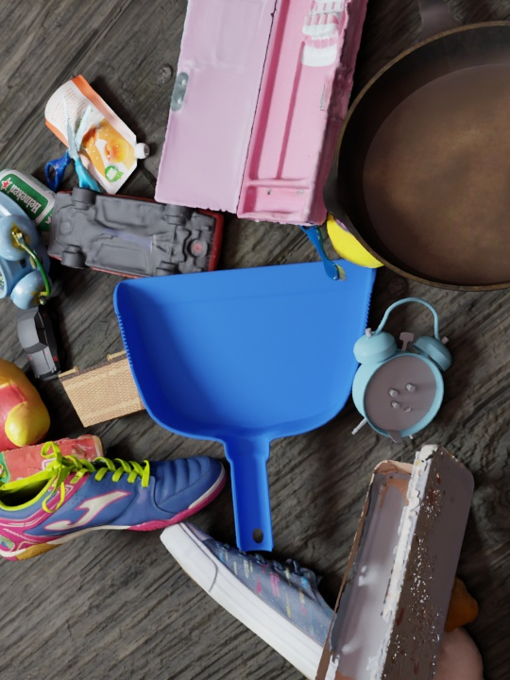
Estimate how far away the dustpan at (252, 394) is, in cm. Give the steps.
Edge pixels: (248, 267), (247, 550)
Actual size ~ 26.0 cm
Size in pixels = sqrt((248 - 247)**2 + (550 - 267)**2) = 283 px
Focal length ~ 870 px
Distance = focal length * actual size / size in pixels = 870 * 26.0 / 283 = 79.9 cm
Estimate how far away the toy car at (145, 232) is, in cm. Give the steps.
Edge pixels: (50, 223), (220, 252)
Actual size ~ 17.5 cm
Size in pixels = sqrt((220 - 50)**2 + (252 - 223)**2) = 172 px
Distance = focal length * actual size / size in pixels = 870 * 17.5 / 172 = 88.5 cm
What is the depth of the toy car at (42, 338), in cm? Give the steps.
Edge pixels: (28, 309), (51, 379)
Actual size ~ 8.3 cm
Size in pixels = sqrt((51 - 28)**2 + (379 - 309)**2) = 74 px
Distance = focal length * actual size / size in pixels = 870 * 8.3 / 74 = 97.6 cm
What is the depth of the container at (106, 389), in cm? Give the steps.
Edge pixels: (70, 401), (134, 380)
Actual size ~ 6.9 cm
Size in pixels = sqrt((134 - 70)**2 + (401 - 380)**2) = 67 px
Distance = focal length * actual size / size in pixels = 870 * 6.9 / 67 = 89.6 cm
